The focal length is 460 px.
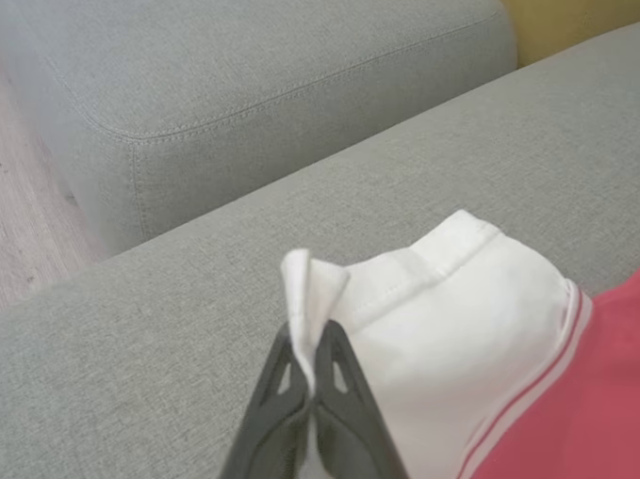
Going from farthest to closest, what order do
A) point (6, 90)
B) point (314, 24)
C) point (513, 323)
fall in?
point (6, 90) > point (314, 24) > point (513, 323)

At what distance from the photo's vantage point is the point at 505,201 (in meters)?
0.28

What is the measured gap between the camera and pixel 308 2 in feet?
1.77

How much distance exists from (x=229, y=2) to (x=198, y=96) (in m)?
0.16

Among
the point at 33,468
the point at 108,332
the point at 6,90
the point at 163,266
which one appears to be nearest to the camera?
the point at 33,468

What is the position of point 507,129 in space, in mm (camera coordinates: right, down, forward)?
(136, -79, 348)

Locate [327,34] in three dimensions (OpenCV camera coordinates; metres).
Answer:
(0.007, -0.214, 0.508)

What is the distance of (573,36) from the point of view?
0.63 m

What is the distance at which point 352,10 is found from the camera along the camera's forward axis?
0.54m

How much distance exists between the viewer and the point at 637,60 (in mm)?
431

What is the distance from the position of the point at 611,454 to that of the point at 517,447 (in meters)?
0.04

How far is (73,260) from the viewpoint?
75.0 centimetres

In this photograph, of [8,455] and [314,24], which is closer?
[8,455]

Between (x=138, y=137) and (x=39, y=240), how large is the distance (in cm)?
48.8

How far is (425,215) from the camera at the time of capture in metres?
0.28

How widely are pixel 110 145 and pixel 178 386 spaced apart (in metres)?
0.31

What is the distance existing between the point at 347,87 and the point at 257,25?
114mm

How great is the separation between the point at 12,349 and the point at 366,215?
0.21m

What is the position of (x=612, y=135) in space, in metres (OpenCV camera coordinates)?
(0.203, -0.073, 0.331)

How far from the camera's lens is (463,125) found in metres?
0.36

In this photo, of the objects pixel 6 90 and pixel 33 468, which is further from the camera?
pixel 6 90

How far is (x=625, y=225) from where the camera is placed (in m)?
0.26
